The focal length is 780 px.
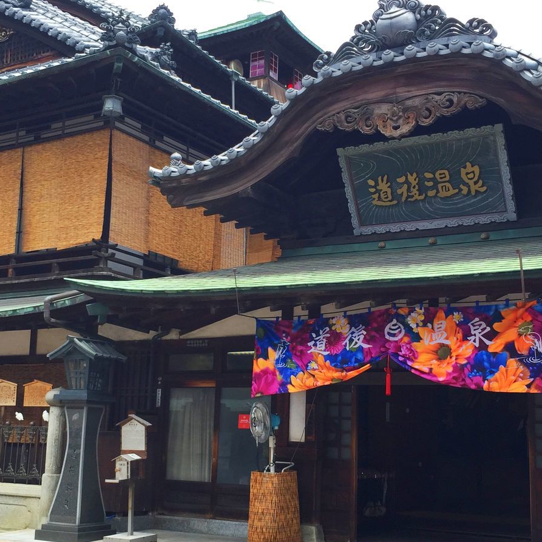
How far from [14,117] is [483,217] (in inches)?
410

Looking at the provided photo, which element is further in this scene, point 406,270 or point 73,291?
point 73,291

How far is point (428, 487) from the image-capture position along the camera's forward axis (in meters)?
17.8

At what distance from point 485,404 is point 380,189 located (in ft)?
25.3

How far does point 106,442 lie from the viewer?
42.7 feet

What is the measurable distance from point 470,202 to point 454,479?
826 centimetres

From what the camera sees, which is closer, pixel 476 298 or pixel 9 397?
pixel 476 298

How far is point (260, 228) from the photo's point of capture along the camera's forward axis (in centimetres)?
1428

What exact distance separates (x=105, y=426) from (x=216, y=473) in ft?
6.83

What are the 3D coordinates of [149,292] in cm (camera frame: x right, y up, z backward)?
(-173, -30, -1107)

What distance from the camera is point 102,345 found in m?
13.0

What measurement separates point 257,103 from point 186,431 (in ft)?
37.7

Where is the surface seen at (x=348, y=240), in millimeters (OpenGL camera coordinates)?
(1306, 523, -13226)

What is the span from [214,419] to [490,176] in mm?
6076

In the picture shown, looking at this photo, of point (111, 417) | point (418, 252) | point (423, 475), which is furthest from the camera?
point (423, 475)

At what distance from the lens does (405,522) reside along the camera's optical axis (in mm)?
15316

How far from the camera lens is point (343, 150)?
1243 centimetres

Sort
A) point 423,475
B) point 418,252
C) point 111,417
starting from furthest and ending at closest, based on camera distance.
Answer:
point 423,475, point 111,417, point 418,252

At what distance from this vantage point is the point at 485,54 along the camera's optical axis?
1059cm

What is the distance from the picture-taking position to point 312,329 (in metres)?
11.5

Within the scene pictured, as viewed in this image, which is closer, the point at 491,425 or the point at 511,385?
the point at 511,385

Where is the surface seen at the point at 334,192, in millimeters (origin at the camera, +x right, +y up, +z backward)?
(1109, 1373, -13601)

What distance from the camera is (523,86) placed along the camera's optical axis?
1053 cm
